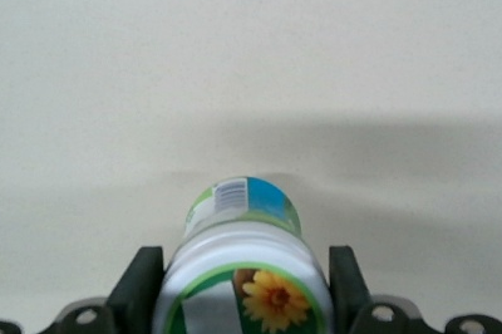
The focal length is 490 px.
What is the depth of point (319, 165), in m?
0.254
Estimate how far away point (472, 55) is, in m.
0.245
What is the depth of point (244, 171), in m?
0.255
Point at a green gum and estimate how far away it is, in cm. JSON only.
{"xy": [239, 304], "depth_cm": 13.2}
